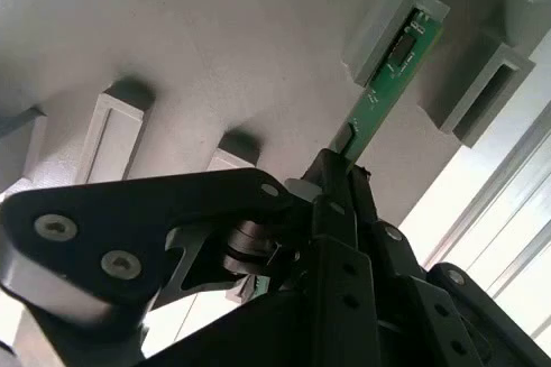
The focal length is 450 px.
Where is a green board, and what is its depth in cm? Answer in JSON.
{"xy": [412, 44], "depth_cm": 14.6}
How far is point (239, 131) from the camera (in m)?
0.185
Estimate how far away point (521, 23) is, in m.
0.162
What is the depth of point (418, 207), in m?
0.208
